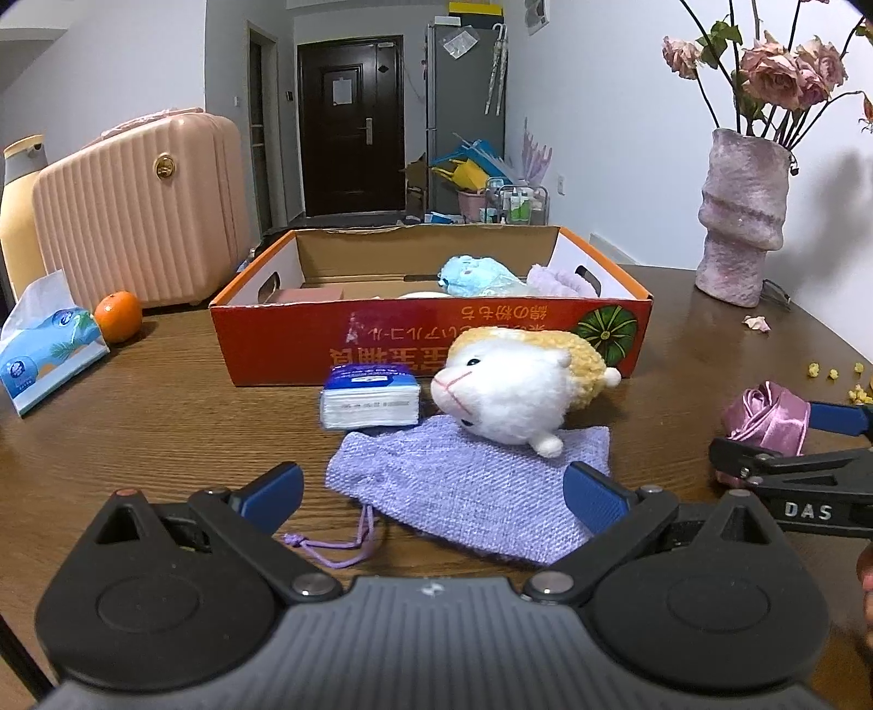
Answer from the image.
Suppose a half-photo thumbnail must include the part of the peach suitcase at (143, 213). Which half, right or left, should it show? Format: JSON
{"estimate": "left"}
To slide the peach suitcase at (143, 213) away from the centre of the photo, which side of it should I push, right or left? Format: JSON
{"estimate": "right"}
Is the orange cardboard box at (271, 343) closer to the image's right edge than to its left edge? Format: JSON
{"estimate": "no"}
